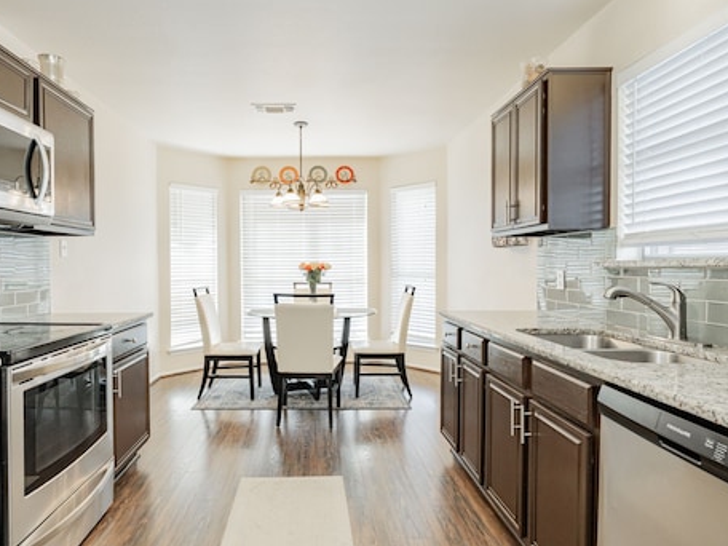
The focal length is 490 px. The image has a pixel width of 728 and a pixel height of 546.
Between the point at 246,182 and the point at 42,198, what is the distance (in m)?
3.85

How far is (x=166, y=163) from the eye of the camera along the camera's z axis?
5352 millimetres

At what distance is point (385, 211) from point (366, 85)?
2.57 metres

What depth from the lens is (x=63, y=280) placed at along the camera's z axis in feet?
10.7

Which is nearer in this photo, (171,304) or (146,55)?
(146,55)

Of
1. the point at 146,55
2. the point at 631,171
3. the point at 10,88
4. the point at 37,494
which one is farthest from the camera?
the point at 146,55

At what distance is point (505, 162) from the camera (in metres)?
3.09

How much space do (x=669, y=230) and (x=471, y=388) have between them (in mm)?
1231

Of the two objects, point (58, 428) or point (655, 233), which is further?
point (655, 233)

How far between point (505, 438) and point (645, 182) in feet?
4.44

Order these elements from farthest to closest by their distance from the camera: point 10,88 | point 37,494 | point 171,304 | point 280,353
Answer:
point 171,304 > point 280,353 > point 10,88 > point 37,494

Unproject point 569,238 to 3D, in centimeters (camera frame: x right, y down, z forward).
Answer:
(120, -20, 301)

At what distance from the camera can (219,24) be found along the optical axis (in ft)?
8.74

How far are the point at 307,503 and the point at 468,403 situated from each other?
41.6 inches

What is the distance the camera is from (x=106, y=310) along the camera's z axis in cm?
397

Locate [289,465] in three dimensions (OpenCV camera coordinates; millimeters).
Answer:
(-482, 1230, 3083)

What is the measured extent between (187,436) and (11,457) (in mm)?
2043

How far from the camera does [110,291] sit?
4051 millimetres

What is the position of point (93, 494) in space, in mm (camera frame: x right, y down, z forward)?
(-1287, 1050, 2210)

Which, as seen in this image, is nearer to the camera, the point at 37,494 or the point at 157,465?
the point at 37,494

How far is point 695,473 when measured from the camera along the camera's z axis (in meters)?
1.17

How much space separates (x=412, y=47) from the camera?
3.05 meters

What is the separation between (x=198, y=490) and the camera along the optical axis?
271cm
